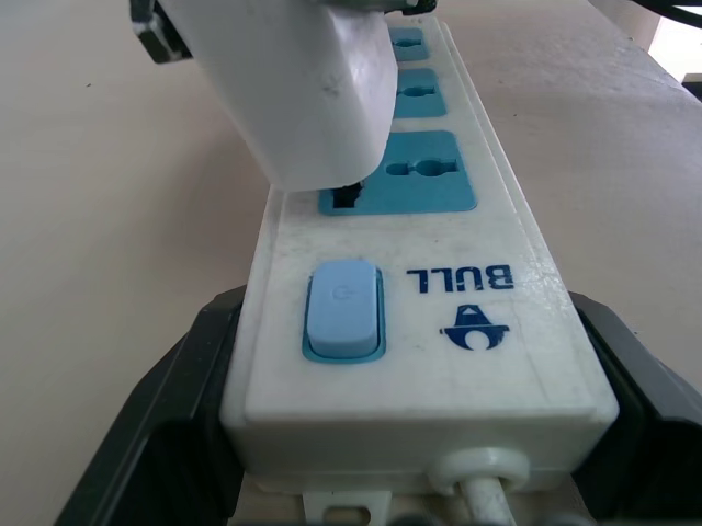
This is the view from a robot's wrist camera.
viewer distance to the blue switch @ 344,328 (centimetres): 6.6
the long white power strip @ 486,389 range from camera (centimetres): 6.1
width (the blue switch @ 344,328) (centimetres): 1.2
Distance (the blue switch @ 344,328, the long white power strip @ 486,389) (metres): 0.022
